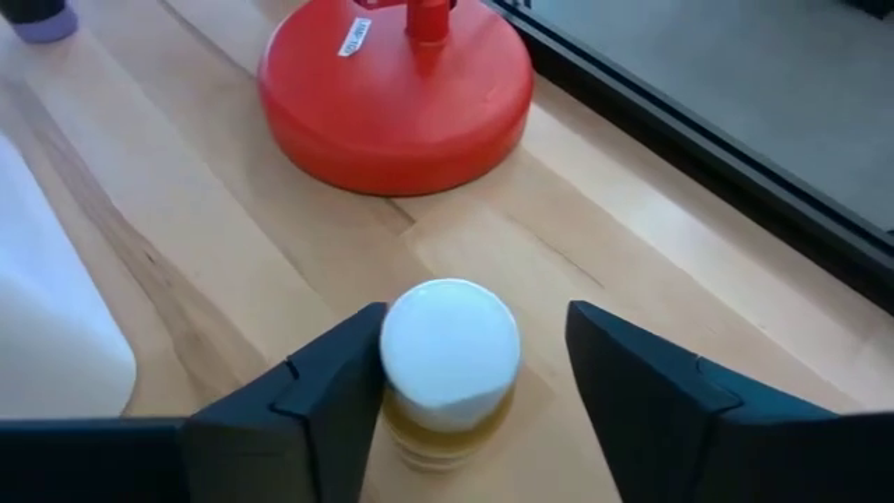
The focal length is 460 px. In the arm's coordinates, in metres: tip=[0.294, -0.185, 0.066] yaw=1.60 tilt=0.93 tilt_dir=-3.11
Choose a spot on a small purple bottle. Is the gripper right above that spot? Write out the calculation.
Small purple bottle: pixel (48, 25)
Where the gripper would land: (488, 324)
Gap right in the picture ≈ -0.243 m
Gap up in the picture ≈ 0.205 m
Picture right, in the arm's axes = (cos(yaw), sin(yaw)) = (cos(1.60), sin(1.60)) = (-0.029, 1.000)
Picture up, in the arm's axes = (-sin(yaw), cos(yaw)) = (-1.000, -0.029)
Move = gap right × picture right + gap up × picture up = -0.243 × (-0.029, 1.000) + 0.205 × (-1.000, -0.029) = (-0.198, -0.249) m
Target = tip + move = (0.294, -0.185) + (-0.198, -0.249) = (0.096, -0.434) m
Length of the move = √((-0.198)² + (-0.249)²) = 0.318 m
Lined up (within 0.02 m)? 0.318 ≥ 0.02, so no
